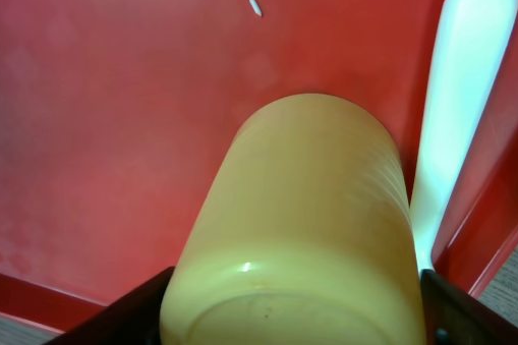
Operator: How much up or down, in end-effector terms, separates the jaws' aim from the yellow cup near 296,274?
Robot: Go 2.5 centimeters up.
Operator: Can you tell how far the yellow cup near 296,274 is from the camera?
Robot: Roughly 6.4 centimeters from the viewpoint.
